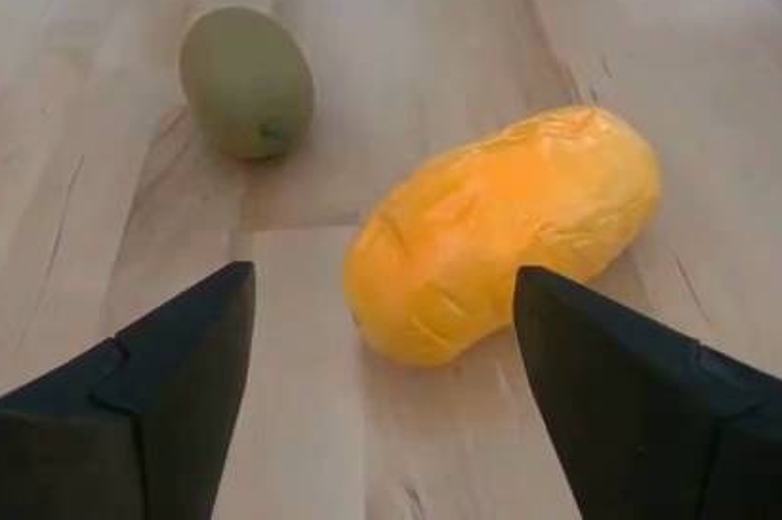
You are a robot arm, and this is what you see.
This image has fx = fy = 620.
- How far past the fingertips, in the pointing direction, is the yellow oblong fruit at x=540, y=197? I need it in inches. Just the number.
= 2.4
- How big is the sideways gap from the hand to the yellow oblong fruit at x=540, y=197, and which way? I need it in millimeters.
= right 44
